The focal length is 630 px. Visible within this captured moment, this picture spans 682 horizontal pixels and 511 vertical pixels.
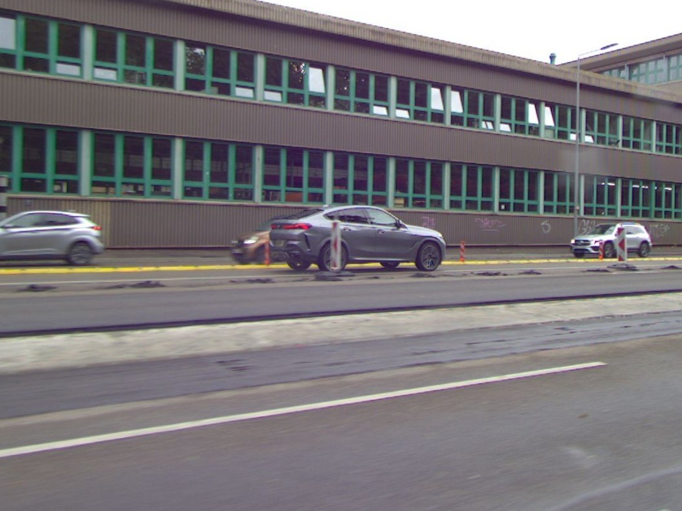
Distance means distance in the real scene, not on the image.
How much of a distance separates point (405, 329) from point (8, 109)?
20.3 m

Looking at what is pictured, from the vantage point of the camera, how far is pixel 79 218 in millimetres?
18120

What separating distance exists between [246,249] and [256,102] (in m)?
13.9

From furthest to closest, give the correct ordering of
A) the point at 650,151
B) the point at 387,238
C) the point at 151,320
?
the point at 650,151, the point at 387,238, the point at 151,320

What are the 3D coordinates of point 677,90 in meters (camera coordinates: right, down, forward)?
(23.21, -10.97, 43.33)

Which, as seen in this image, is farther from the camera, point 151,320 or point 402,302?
point 402,302

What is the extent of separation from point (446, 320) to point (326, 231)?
6.56 m

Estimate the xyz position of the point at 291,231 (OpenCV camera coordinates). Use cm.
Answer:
(-117, -54, 1475)

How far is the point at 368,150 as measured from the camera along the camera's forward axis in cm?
3083

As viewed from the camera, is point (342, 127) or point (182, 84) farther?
point (342, 127)

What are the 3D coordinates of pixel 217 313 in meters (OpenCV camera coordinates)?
(-1.66, 0.74, 8.50)

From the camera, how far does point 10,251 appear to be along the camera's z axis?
1722 centimetres

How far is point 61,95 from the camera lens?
2339cm

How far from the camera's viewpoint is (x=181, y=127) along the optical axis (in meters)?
25.8

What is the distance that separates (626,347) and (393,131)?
82.5ft

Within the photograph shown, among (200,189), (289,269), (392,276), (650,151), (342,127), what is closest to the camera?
(392,276)

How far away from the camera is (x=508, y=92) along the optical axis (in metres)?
35.6

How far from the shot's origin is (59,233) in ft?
58.7

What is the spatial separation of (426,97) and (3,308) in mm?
27539

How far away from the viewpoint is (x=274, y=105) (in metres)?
27.9

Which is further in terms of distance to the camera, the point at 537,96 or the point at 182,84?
the point at 537,96

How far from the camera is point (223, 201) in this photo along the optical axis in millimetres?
26990

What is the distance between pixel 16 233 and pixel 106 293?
10001mm
